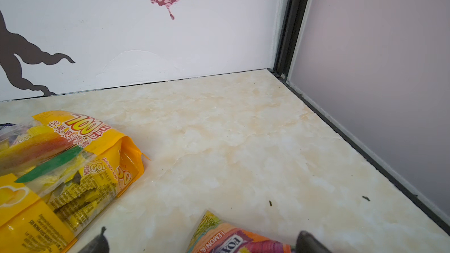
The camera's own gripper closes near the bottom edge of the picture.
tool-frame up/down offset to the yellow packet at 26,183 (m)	down: 0.02
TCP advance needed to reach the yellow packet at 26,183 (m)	0.07
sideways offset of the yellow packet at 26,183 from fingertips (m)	left: 0.15
